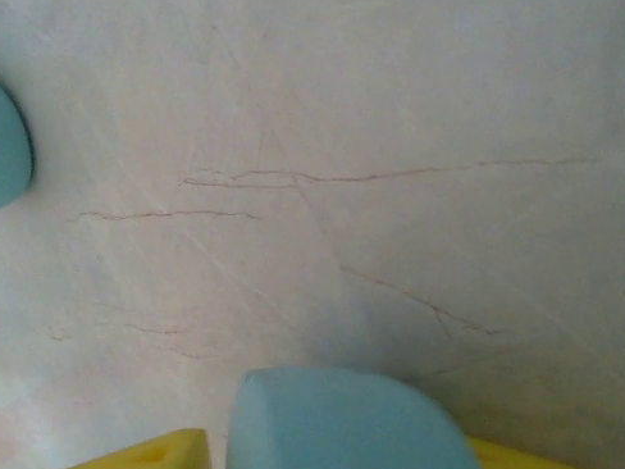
Prompt: Along the viewing direction, how far away is the point at (247, 236), in centimeters?
Response: 9.9 cm

Prompt: Between the point at (18, 449) and the point at (478, 5), which is nearer the lens?
Response: The point at (478, 5)

Prompt: Camera distance of the point at (576, 317), in centimeters?
Response: 6.7 cm

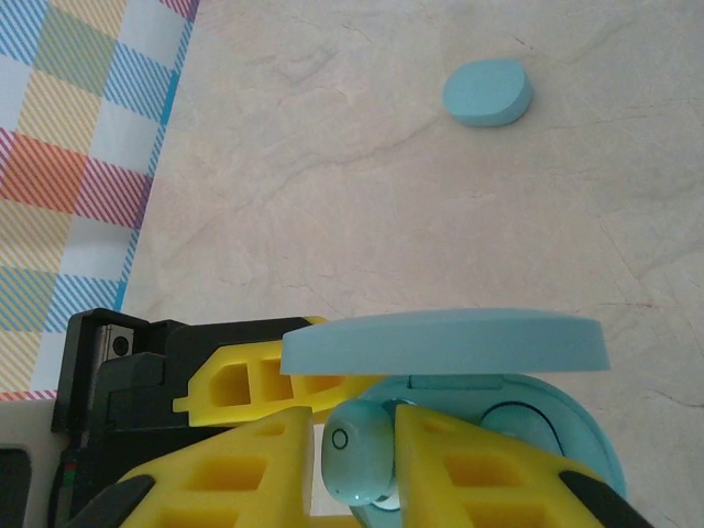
Prompt: Along the viewing direction, how far away is the light-blue plastic charging case at pixel (572, 424), in centimeters?
Response: 8.0 cm

Prompt: Between the marbled table at pixel (330, 165) and the point at (615, 336), which is nearer the lens?
Response: The point at (615, 336)

Prompt: Camera distance of the point at (374, 17), in centimeters?
Response: 40.5 cm

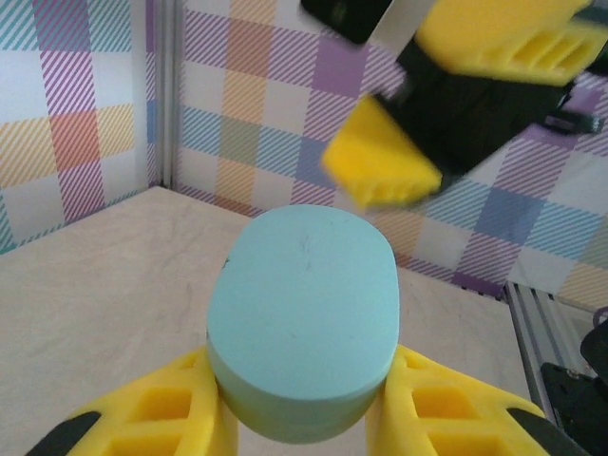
Prompt: Along the viewing direction, how far away is the point at (411, 156), in centimeters?
Response: 17.5 cm

Prompt: Between the case at pixel (304, 313) and the point at (319, 104), which is nearer the lens?
Response: The case at pixel (304, 313)

Prompt: Camera distance of the point at (596, 232), in centimeters?
Response: 61.2 cm

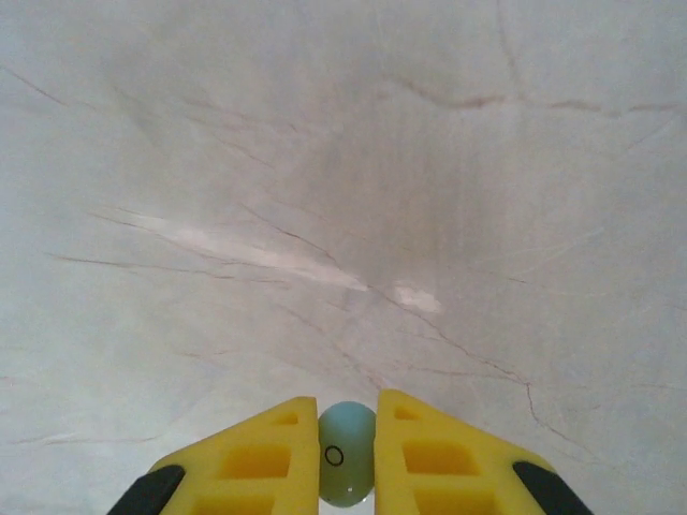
Prompt: Along the viewing direction, how far away is the pale blue earbud at pixel (346, 464), in centimeters?
Response: 8.0 cm

Prompt: Camera distance of the point at (514, 309), in centimeters?
Response: 12.5 cm

